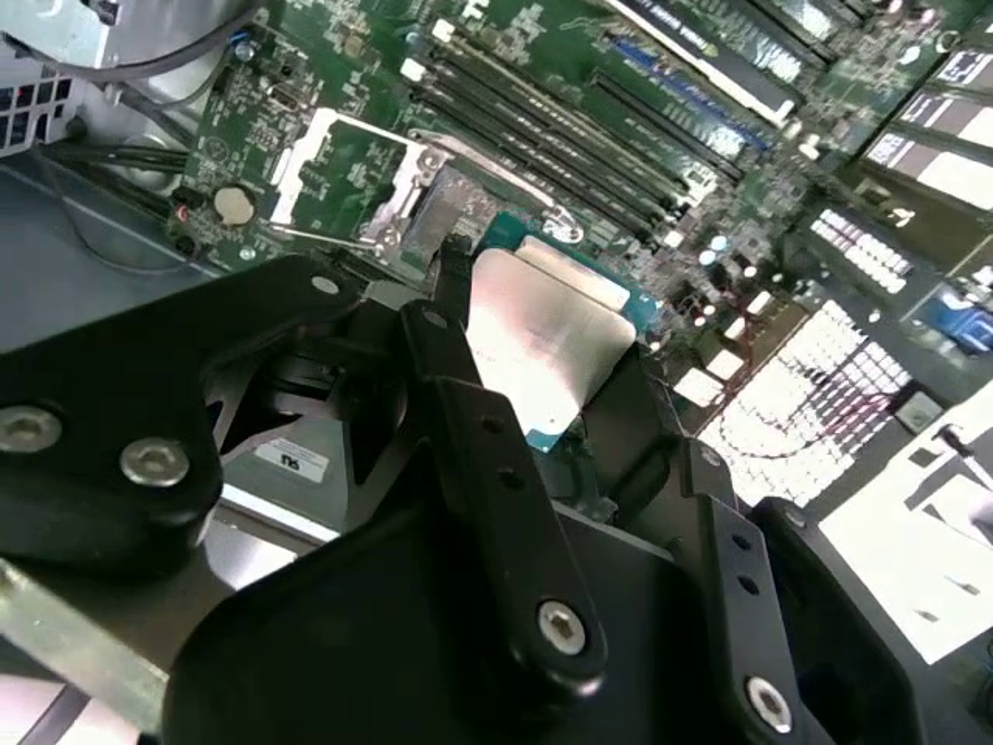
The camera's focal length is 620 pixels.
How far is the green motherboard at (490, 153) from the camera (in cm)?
31.1
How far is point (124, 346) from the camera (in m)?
0.075
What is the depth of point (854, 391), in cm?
38.1
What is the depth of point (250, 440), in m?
0.100
